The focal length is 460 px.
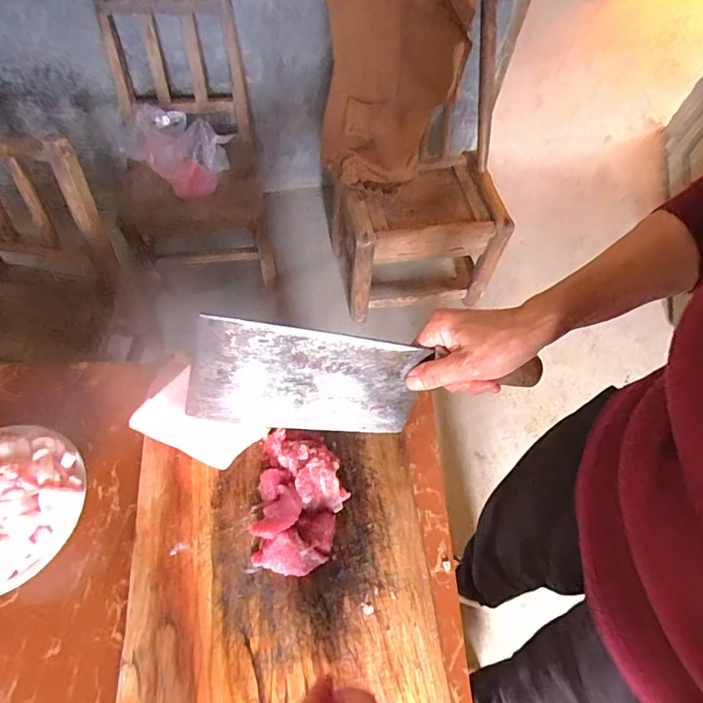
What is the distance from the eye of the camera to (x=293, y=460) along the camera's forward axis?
452 mm

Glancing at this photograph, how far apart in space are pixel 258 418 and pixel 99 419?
24.2 centimetres

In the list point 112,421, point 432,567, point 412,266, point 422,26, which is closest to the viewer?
point 432,567

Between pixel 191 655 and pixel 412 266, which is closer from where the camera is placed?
pixel 191 655

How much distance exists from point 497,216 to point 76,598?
1088mm

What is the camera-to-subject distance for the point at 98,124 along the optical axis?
1.216m

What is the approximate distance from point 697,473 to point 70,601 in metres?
0.511

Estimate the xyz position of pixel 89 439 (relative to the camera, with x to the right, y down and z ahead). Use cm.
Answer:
(-28.9, 9.7, 51.2)

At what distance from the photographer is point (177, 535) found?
1.467ft

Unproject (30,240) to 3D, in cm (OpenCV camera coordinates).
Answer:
(-63.8, -22.0, 92.0)

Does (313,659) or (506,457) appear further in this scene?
(506,457)

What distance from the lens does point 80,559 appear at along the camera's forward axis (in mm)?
454

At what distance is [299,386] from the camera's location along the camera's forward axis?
1.259 feet

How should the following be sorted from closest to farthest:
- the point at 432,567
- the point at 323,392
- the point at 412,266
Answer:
the point at 323,392
the point at 432,567
the point at 412,266

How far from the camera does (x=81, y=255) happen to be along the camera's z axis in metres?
0.966

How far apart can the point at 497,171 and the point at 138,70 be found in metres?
1.136

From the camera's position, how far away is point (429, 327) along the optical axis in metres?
0.380

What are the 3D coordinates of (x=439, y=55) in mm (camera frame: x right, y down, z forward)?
(226, -762, 1193)

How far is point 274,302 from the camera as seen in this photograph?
1413 millimetres

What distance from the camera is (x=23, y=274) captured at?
98.6 centimetres

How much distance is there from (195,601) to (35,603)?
15.6 cm

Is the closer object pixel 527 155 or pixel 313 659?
pixel 313 659

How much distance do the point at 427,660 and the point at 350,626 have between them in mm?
72
